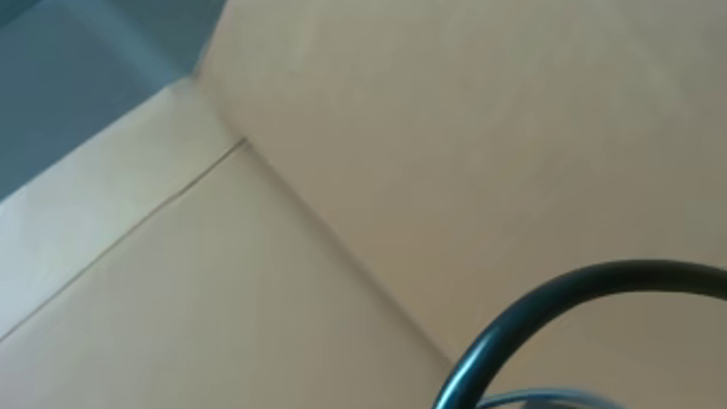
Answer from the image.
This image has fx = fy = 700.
3D dist the spot at column 89, row 24 to the spot at column 689, row 115	375 centimetres
closest to lens, the spot at column 639, row 366 or the spot at column 232, row 310	The spot at column 639, row 366
3D dist the spot at column 232, row 310 to the spot at column 27, row 163	278 centimetres
the spot at column 27, row 163 distance from viewpoint	349 centimetres
line length the spot at column 691, row 122 to the spot at column 639, row 366	35 centimetres
farther from camera (the spot at column 89, row 24 vs the spot at column 691, row 122)	The spot at column 89, row 24
the spot at column 689, row 115 z distance from camera	50 centimetres
